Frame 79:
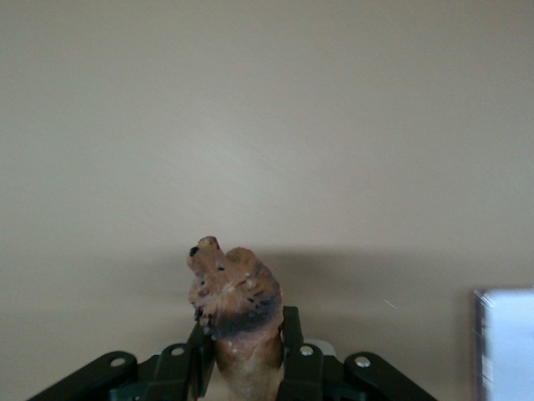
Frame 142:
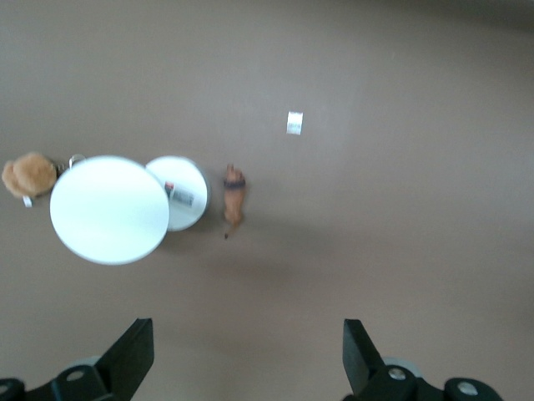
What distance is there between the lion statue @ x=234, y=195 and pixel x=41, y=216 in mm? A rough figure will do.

348 millimeters

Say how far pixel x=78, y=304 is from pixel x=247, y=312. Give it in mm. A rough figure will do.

307 millimeters

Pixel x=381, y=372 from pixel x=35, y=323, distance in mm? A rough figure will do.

690 millimeters

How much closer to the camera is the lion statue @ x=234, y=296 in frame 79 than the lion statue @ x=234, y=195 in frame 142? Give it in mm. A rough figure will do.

387 millimeters

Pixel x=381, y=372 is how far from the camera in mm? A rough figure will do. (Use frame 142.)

106 millimeters

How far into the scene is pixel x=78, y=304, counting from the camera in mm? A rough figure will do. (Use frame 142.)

585 millimeters

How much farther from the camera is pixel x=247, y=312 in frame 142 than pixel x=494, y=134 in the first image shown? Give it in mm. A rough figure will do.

365 millimeters

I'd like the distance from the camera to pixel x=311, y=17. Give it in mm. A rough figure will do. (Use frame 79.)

227 millimeters

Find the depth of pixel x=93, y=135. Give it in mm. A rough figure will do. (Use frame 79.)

222 millimeters

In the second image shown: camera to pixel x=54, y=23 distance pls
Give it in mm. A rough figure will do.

512 millimeters

